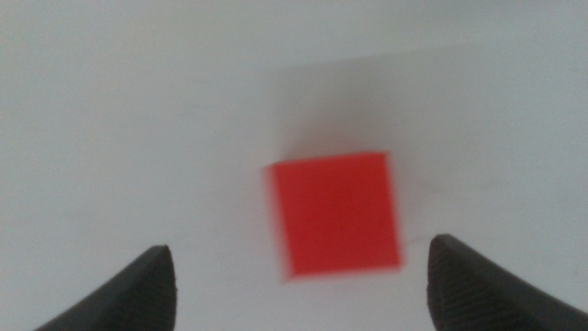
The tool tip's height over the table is 10 cm.
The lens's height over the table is 22 cm.
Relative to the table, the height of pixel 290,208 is 4 cm.
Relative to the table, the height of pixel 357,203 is 4 cm.
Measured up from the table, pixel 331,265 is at 4 cm.
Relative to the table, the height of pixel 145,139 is 0 cm.
